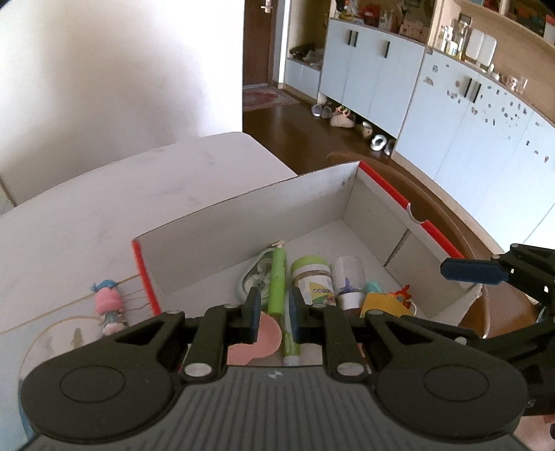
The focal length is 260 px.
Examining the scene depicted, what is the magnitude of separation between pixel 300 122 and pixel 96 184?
80.11 inches

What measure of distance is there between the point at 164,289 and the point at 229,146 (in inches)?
12.54

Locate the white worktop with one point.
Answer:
(104,215)

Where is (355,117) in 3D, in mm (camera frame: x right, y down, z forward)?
(714, -1014, 2048)

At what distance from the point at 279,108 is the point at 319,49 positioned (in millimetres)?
784

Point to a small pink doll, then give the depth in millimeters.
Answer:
[109, 305], 240 millimeters

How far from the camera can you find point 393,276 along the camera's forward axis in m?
0.314

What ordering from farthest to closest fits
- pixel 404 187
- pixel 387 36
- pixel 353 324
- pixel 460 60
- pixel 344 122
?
pixel 344 122, pixel 387 36, pixel 460 60, pixel 404 187, pixel 353 324

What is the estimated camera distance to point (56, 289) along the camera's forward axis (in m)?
0.261

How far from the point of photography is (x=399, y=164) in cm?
177.6

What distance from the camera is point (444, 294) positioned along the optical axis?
0.783 ft

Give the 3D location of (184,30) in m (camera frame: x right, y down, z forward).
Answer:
(-0.358, -0.799, 0.752)

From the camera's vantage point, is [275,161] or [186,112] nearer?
[275,161]

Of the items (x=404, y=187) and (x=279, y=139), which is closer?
(x=404, y=187)

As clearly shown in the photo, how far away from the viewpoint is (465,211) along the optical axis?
4.619 feet

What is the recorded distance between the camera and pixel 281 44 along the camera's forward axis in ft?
7.316

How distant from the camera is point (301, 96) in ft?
8.043

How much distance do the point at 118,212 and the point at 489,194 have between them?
1.811 meters

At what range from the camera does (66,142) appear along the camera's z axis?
776 millimetres
